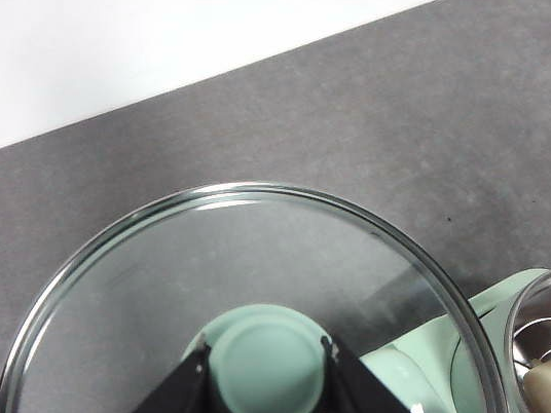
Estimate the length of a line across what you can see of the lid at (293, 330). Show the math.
Real size ≈ 14.8 cm
Endpoints: (17, 335), (480, 327)
Size in the image = √((480 - 17)² + (335 - 327)²) = 463 px
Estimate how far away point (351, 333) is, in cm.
44.0
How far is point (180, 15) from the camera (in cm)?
47.7
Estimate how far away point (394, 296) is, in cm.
44.9
